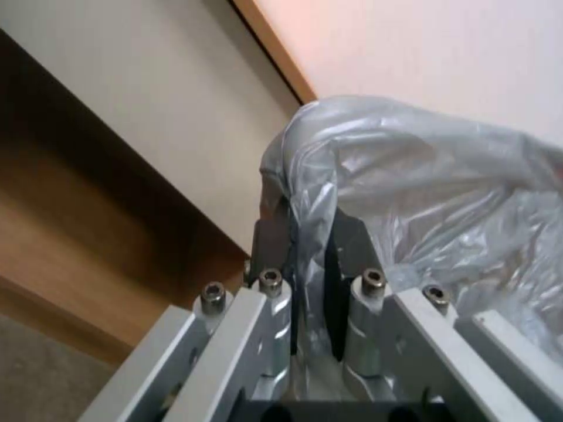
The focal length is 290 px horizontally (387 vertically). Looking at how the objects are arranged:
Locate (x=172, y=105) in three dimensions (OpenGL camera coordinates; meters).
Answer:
(-0.103, 0.074, -0.269)

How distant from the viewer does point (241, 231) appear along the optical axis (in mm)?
340

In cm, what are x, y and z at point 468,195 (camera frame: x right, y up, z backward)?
(10.6, 0.6, -16.0)

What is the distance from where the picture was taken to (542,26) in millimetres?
624

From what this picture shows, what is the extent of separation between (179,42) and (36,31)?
0.364 ft

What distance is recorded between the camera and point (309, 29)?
22.09 inches

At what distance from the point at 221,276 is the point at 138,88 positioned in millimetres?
262

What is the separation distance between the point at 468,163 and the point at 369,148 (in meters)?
0.06

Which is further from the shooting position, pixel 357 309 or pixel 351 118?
pixel 351 118

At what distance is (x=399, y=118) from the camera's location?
14.5 cm

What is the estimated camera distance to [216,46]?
0.822 ft

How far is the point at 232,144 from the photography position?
11.57 inches

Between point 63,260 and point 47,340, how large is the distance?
88 mm

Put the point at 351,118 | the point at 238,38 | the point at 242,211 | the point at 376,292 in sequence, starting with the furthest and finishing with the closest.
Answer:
the point at 242,211, the point at 238,38, the point at 351,118, the point at 376,292

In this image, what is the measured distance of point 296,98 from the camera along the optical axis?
0.906ft

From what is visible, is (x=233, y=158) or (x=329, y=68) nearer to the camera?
(x=233, y=158)

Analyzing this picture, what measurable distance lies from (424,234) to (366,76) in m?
0.52

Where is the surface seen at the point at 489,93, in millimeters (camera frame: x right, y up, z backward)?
(502, 211, -676)

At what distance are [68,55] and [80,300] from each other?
0.28m

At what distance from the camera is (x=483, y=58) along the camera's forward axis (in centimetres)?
63.9

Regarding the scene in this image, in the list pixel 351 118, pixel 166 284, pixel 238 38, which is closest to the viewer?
pixel 351 118

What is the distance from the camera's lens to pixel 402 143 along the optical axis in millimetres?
146

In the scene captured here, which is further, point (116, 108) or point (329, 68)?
point (329, 68)
